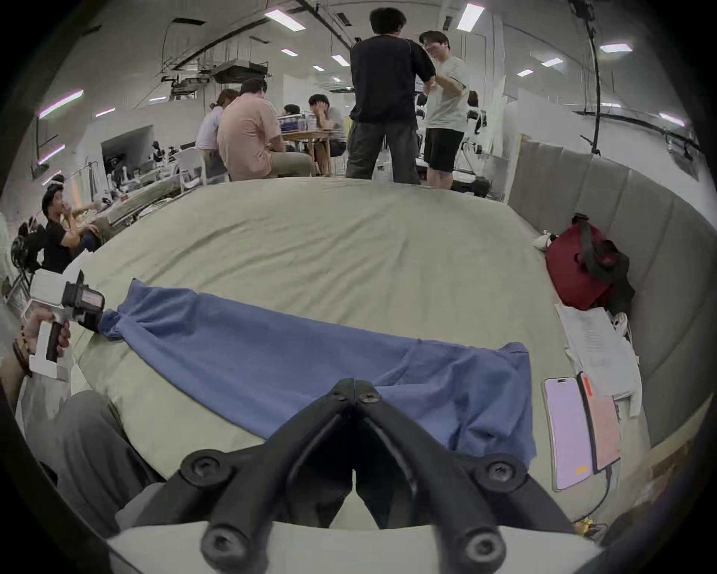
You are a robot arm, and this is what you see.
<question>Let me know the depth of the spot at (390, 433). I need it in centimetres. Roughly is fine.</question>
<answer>6 centimetres from the camera.</answer>
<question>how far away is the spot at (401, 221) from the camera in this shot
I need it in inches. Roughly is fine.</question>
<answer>Looks like 21 inches.</answer>
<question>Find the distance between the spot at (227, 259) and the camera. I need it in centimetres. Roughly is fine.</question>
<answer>Roughly 38 centimetres.</answer>
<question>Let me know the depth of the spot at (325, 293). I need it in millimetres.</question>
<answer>Approximately 319 millimetres.</answer>
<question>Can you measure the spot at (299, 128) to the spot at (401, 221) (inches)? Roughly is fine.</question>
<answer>roughly 71 inches</answer>
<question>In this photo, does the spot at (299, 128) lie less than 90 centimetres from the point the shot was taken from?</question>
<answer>Nope</answer>
